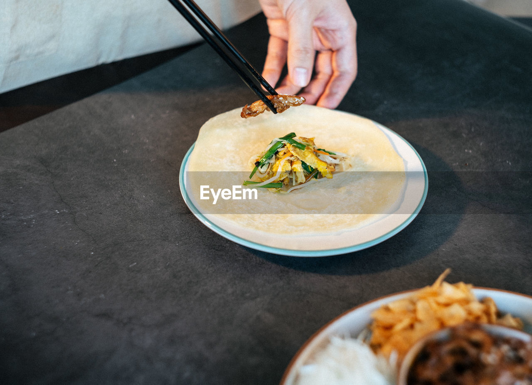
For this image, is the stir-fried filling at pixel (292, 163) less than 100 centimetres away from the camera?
Yep
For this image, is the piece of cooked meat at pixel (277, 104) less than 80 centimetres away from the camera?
Yep
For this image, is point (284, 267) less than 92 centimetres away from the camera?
Yep
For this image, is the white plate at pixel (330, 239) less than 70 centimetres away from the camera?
Yep
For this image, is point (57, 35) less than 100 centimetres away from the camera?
Yep
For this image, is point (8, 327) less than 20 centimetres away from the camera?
Nope
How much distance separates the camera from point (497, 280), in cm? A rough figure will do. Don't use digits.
Forty-six centimetres
